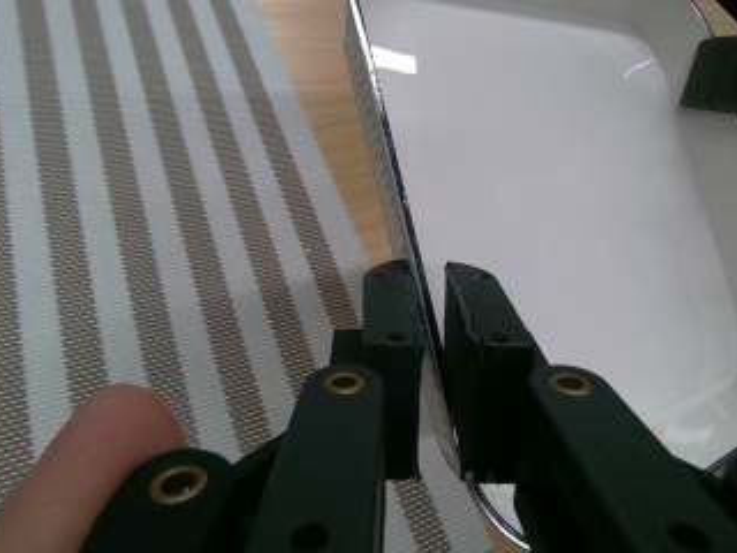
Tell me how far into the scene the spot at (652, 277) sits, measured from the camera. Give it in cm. The camera is 17.2cm from the spot at (652, 277).
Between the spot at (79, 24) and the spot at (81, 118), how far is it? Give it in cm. They're about 6.2cm apart.
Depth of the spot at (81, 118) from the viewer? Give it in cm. The camera is 21.3cm from the spot at (81, 118).
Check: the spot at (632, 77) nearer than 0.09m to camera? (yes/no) no
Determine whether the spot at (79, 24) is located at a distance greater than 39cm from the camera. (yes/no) no
